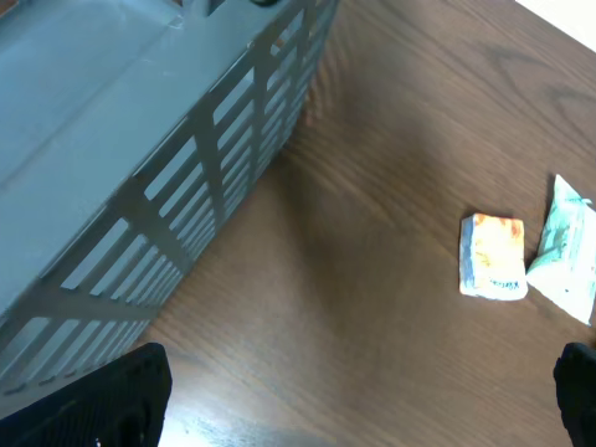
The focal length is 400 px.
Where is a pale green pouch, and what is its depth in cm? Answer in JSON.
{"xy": [564, 272], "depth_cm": 36.3}
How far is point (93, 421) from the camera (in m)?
0.071
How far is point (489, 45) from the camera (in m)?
0.470
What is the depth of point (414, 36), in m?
0.449
